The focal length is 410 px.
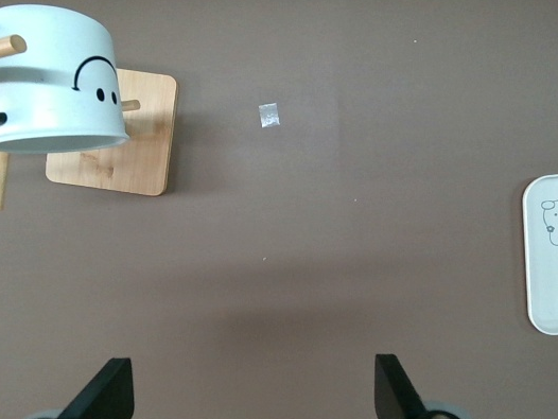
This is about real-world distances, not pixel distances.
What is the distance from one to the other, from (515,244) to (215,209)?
40.9 cm

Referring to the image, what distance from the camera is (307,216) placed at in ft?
1.82

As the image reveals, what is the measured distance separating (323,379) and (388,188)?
27.8 centimetres

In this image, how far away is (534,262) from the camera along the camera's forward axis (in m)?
0.55

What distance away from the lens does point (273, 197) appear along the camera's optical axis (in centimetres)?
55.4

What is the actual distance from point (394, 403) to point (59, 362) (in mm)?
584

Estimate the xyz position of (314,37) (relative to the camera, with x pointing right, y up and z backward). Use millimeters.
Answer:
(47, 227, -540)

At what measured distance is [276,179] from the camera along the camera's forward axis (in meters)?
0.55

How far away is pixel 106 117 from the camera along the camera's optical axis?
11.52 inches

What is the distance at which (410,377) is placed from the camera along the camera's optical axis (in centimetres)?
56.6

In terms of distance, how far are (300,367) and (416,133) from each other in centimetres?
35.6

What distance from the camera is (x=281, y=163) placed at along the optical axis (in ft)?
1.81

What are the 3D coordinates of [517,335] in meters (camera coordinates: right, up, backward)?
(0.330, -0.175, -0.561)

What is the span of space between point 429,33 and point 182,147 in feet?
1.18

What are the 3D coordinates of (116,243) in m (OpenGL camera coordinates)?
(-0.222, -0.046, -0.560)

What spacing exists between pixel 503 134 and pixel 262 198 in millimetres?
335

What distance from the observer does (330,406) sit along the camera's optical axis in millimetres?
570

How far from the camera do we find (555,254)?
553 millimetres
